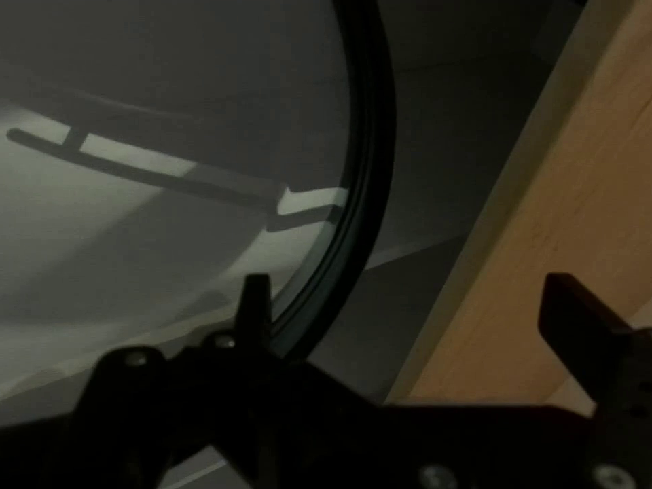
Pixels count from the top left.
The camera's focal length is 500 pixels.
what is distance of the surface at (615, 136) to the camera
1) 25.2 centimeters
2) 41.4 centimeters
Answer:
1)
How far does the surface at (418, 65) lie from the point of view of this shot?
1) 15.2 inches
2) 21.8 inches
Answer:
2)
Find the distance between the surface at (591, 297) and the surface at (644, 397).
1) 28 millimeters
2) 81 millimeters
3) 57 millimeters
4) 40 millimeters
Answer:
3)
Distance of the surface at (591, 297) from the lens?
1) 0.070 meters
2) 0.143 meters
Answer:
2)
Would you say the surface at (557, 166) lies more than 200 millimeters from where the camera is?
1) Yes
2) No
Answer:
1)
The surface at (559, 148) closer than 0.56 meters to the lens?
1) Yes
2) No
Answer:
1)
